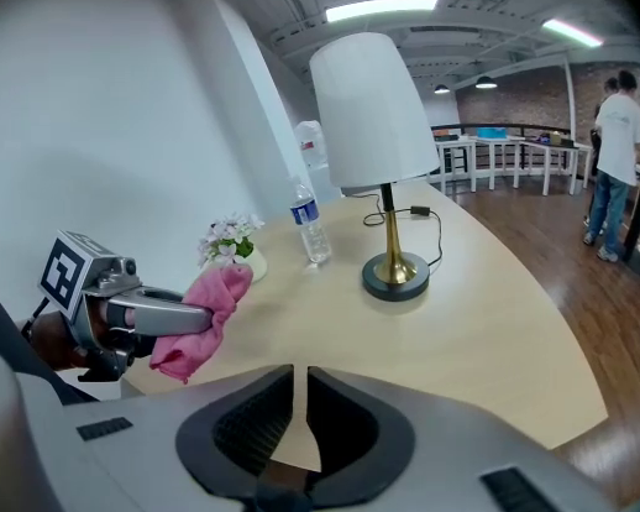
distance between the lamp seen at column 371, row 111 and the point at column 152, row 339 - 13.8 inches
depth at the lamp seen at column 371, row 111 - 7.0 inches
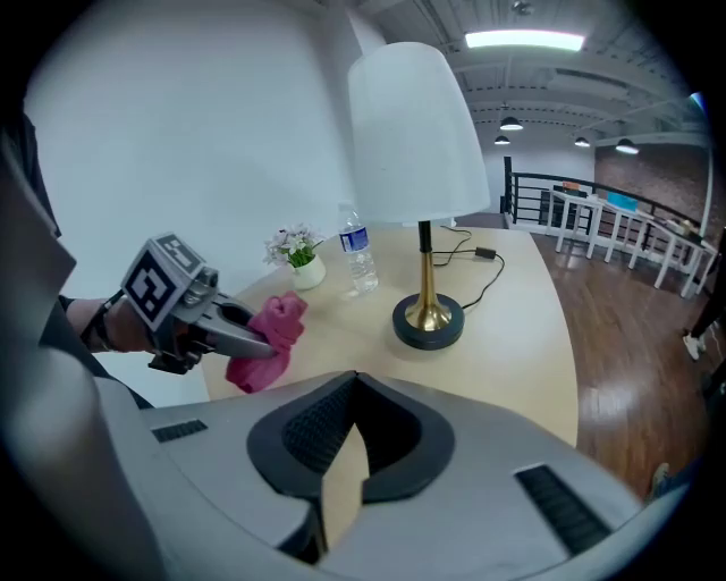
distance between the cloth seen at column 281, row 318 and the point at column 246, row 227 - 26.8 inches
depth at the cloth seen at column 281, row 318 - 7.3 inches
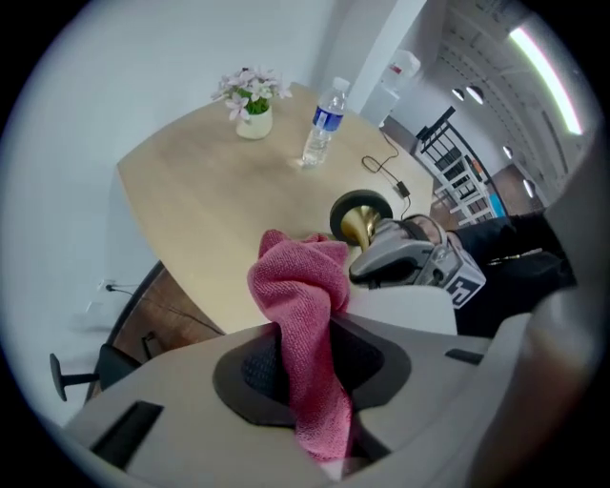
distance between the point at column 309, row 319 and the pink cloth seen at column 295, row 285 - 0.8 inches
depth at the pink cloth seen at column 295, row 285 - 3.2 inches
